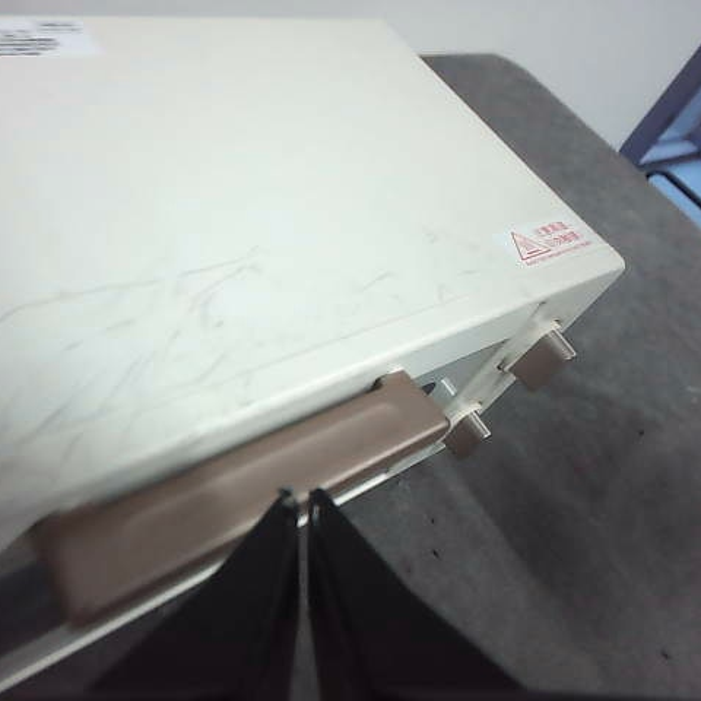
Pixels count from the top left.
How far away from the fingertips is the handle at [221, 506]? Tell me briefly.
approx 6.1 cm
